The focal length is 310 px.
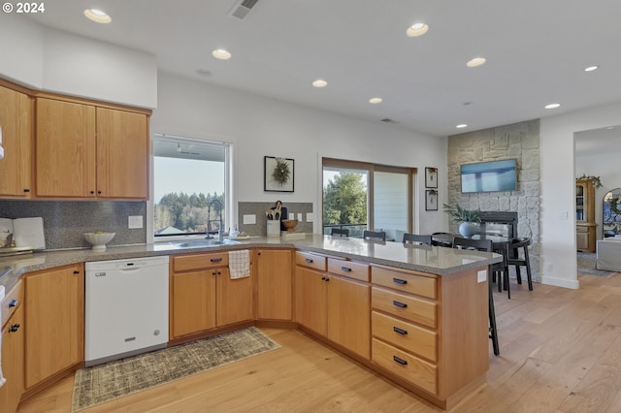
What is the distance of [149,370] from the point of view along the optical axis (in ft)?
8.09

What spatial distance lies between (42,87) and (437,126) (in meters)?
5.36

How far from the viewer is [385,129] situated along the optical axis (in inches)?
215

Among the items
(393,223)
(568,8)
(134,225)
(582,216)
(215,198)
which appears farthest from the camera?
(582,216)

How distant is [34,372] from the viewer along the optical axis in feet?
6.92

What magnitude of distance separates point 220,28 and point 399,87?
85.5 inches

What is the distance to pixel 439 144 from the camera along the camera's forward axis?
20.9 ft

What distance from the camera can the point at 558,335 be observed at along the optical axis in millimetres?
3096

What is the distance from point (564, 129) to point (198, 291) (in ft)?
18.5

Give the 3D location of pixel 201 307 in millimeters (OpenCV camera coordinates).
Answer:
(-1034, 961, 2982)

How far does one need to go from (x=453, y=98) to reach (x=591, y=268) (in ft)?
17.5

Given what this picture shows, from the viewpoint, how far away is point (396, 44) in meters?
2.76

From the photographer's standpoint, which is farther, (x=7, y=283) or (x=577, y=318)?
(x=577, y=318)

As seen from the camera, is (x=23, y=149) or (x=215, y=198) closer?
(x=23, y=149)

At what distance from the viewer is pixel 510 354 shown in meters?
2.73

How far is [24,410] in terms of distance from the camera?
1998 mm

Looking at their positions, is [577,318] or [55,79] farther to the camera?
[577,318]

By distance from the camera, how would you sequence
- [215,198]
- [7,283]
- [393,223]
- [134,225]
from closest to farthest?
1. [7,283]
2. [134,225]
3. [215,198]
4. [393,223]

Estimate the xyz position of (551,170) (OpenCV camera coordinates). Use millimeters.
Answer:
(3817, -576, 4984)

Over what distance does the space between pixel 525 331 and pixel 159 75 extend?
4645mm

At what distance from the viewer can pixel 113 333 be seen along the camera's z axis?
254 centimetres

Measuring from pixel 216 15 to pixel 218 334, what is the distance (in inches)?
112

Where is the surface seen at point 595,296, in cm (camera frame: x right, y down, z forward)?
(400, 126, 442)
